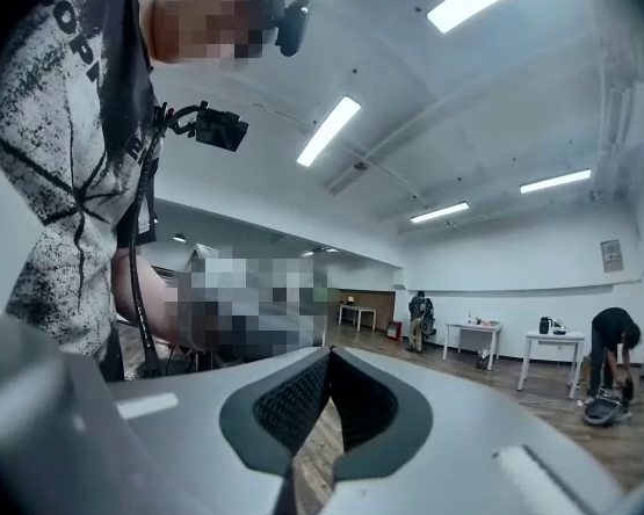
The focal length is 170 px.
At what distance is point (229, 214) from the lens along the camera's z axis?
3.08 meters

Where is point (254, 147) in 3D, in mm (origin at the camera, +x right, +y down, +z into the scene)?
(-1412, -2258, 3212)

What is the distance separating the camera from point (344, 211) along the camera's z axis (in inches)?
169.71

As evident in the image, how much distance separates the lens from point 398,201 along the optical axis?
4067 millimetres

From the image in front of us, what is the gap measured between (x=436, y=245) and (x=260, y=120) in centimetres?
525.7

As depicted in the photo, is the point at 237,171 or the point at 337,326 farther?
the point at 337,326

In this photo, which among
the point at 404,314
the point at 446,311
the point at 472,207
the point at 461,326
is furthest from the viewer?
the point at 404,314

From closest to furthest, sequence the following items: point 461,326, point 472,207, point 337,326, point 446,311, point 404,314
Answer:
point 461,326 < point 472,207 < point 446,311 < point 404,314 < point 337,326

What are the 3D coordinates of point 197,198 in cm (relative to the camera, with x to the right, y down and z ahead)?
(-228.2, -107.4, 280.9)

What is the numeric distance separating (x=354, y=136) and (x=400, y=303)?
4.87 meters

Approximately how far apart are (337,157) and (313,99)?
1.26 meters

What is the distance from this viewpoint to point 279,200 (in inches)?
139.88

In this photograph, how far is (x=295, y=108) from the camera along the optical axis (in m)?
2.27

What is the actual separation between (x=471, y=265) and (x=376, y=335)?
11.271 ft

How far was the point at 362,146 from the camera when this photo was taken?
274.3 cm

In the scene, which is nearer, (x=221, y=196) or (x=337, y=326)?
(x=221, y=196)

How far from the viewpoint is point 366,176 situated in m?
3.49

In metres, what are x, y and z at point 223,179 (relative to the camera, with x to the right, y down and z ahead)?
(-1.910, -1.505, 3.026)

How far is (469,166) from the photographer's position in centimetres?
233.4

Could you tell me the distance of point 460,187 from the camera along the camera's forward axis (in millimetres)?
2903

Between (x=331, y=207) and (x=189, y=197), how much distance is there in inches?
117.66

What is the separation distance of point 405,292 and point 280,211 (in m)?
4.43

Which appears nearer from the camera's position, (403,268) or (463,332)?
(463,332)
